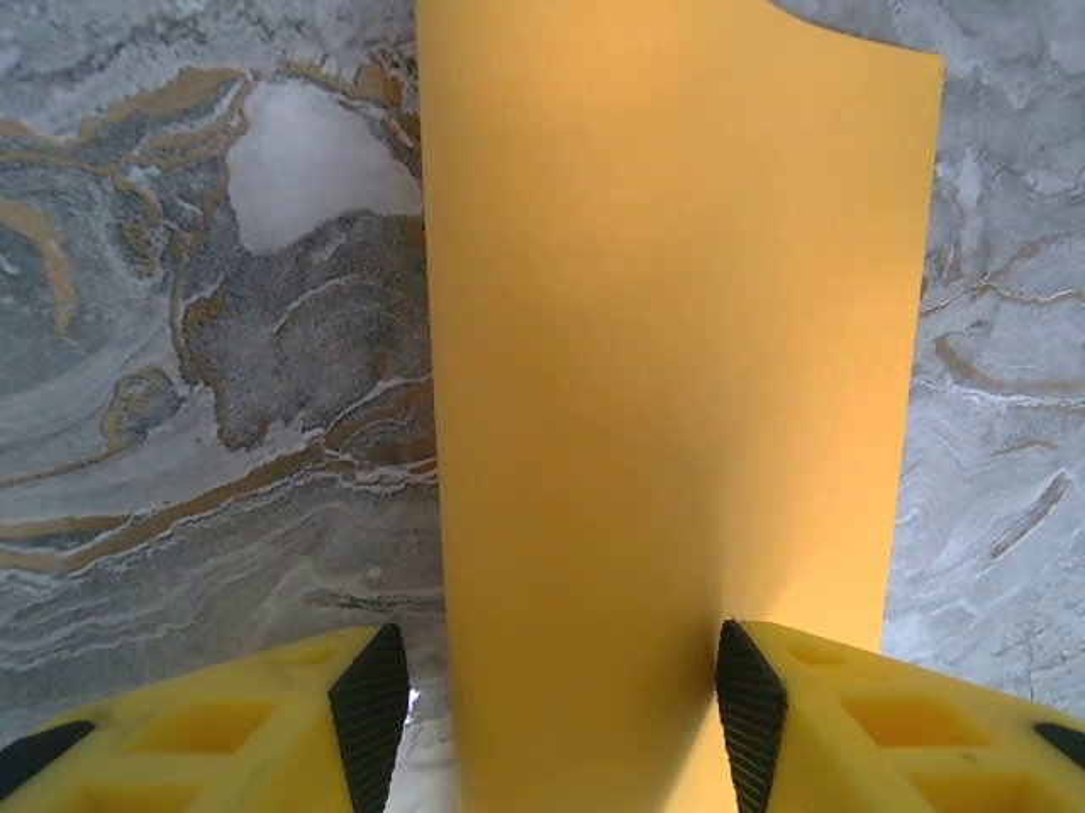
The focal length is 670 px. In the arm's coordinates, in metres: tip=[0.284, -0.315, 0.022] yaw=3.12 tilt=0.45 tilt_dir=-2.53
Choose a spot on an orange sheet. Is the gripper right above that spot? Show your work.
Orange sheet: at (680, 187)
Spot straight below the gripper: (560, 657)
Gap right in the image: about 0.016 m
Gap up in the image: about 0.063 m
Image right, in the arm's axes = (cos(yaw), sin(yaw)) = (cos(3.12), sin(3.12)) = (-1.000, 0.022)
Image up, in the arm's axes = (-sin(yaw), cos(yaw)) = (-0.022, -1.000)
Move = gap right * image right + gap up * image up = 0.016 * (-1.000, 0.022) + 0.063 * (-0.022, -1.000) = (-0.017, -0.063) m
Goal = tip + move = (0.284, -0.315) + (-0.017, -0.063) = (0.267, -0.378) m
Length of the move = sqrt((-0.017)^2 + (-0.063)^2) = 0.065 m
Lined up (within 0.02 m)? 0.065 >= 0.02, so no
